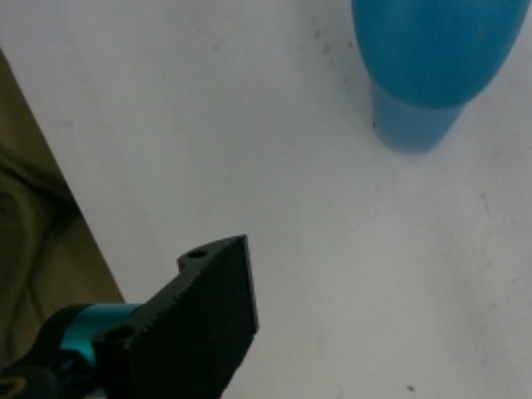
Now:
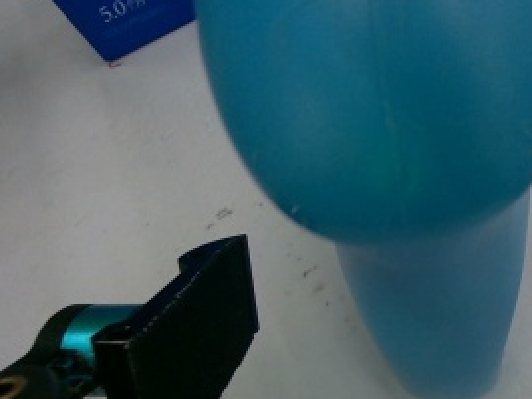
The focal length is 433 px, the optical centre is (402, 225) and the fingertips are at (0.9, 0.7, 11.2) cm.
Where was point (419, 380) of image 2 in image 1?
[389, 134]
